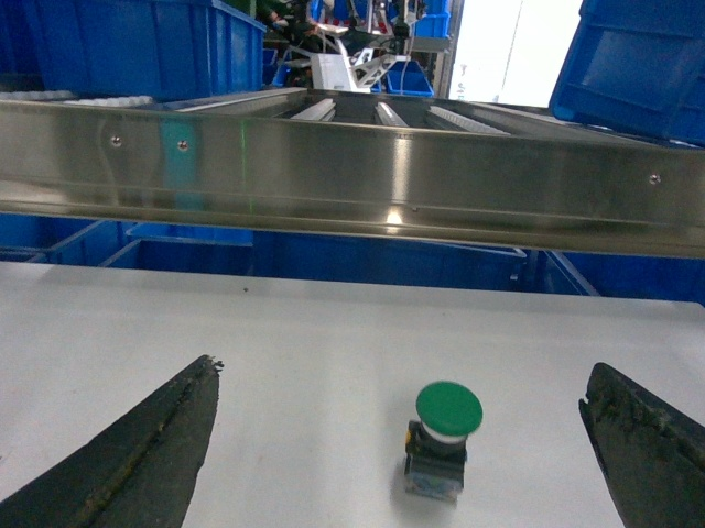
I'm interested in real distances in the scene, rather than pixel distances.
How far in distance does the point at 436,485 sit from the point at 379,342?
0.510 feet

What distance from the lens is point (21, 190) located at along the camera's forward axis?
1.259 feet

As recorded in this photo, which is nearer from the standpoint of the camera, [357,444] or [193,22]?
[357,444]

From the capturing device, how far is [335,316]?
43.0 cm

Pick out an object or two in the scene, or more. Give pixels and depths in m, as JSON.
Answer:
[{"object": "green button", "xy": [445, 439], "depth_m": 0.250}]

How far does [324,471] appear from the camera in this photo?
11.49 inches

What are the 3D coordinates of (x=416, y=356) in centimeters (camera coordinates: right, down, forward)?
(5.0, 7.5, 39.2)

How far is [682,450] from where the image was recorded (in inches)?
2.86

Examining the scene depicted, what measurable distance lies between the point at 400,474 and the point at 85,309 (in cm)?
32.5

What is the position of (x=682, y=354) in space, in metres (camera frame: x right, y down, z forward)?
(0.312, 0.079, 0.424)

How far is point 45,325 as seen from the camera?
39.2 cm

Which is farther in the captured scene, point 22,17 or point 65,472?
point 22,17

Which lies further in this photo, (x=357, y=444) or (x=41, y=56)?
(x=41, y=56)

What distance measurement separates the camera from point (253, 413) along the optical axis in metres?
0.328

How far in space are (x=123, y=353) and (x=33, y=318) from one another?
0.105m

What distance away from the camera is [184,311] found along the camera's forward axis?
418 mm

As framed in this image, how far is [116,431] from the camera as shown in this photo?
0.241ft

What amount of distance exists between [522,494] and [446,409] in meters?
0.089
